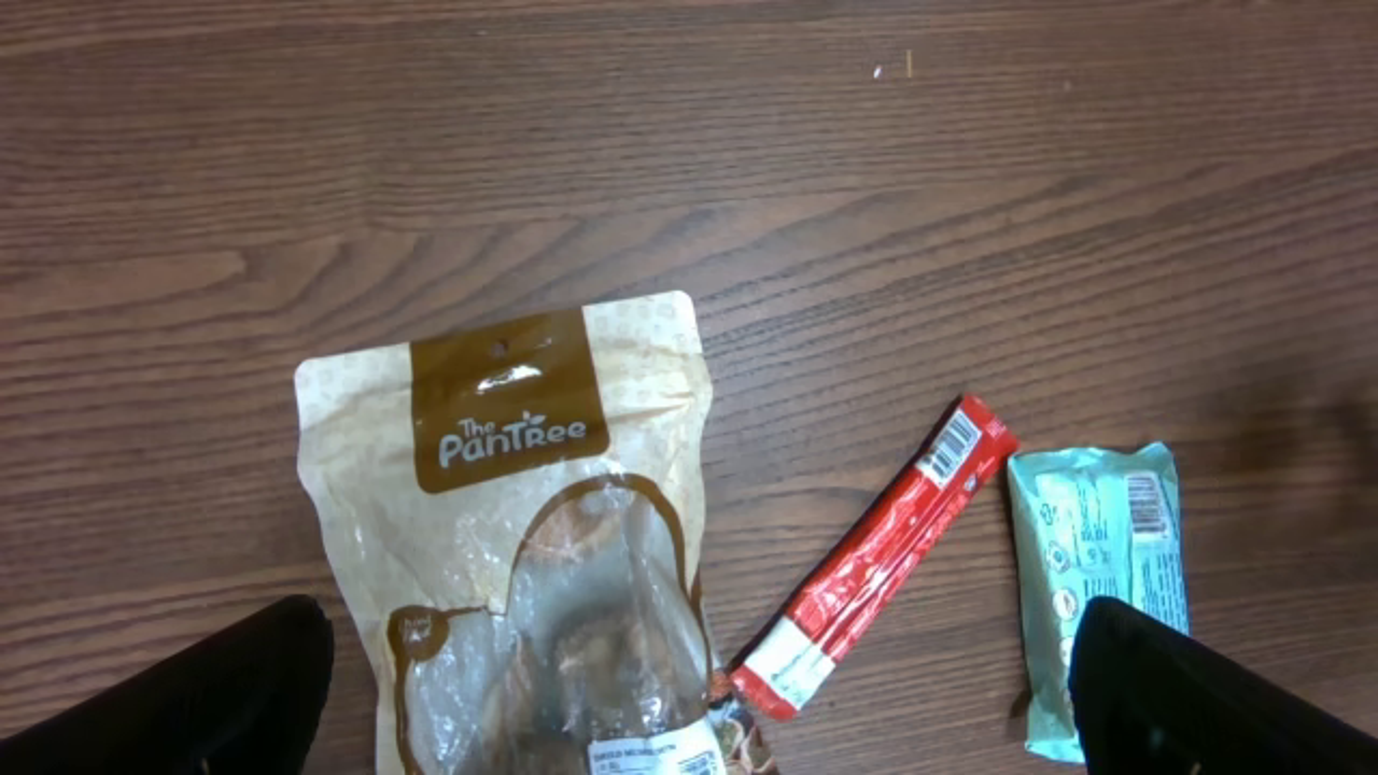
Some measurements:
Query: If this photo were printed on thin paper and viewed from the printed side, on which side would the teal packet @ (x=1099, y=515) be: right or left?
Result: right
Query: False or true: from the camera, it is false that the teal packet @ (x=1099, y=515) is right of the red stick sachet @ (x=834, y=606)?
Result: false
